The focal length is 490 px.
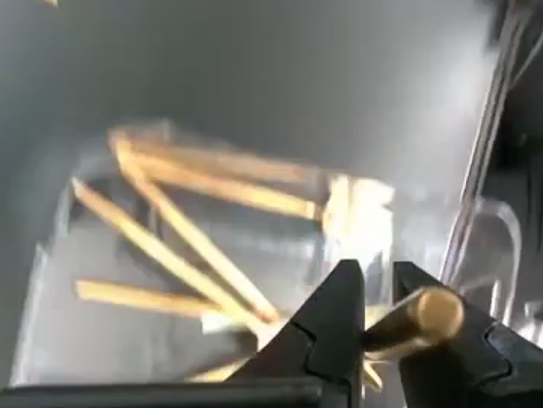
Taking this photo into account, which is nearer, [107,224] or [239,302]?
[107,224]

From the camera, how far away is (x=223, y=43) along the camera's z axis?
0.972 ft

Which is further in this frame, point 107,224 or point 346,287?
point 107,224

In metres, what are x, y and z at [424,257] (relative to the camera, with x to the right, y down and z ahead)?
(0.127, 0.044, 0.393)

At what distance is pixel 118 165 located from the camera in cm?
27.4

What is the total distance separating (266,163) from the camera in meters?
0.316

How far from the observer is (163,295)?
0.287 meters

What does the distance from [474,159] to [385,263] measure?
0.131 metres

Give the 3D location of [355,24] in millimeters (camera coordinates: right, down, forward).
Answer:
(60, -127, 340)

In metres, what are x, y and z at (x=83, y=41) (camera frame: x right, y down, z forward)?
(-0.095, -0.083, 0.261)

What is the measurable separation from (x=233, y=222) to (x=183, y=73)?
9.3 centimetres

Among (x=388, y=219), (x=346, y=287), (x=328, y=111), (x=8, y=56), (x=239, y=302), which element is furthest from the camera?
(x=388, y=219)

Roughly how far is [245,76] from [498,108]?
0.829 feet

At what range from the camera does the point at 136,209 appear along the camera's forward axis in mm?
279

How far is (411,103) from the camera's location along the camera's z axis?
1.218ft

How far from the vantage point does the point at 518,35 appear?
1.400ft

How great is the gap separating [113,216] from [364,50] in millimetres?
204

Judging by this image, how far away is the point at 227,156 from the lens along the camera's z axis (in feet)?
0.995

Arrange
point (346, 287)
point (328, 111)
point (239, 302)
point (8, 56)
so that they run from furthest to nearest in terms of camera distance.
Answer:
point (328, 111) → point (239, 302) → point (8, 56) → point (346, 287)

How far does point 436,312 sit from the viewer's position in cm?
7.1

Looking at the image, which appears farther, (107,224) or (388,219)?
(388,219)

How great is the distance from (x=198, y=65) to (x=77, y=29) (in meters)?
0.064

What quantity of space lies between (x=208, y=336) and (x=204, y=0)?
0.197m
